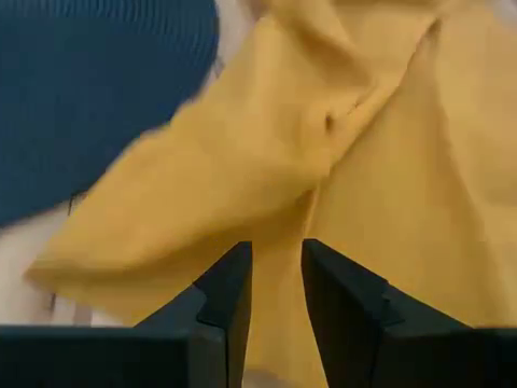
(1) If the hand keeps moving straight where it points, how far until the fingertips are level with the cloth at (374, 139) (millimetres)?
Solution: ~127 mm
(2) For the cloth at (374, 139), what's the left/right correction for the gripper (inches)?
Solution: 2.8 in right
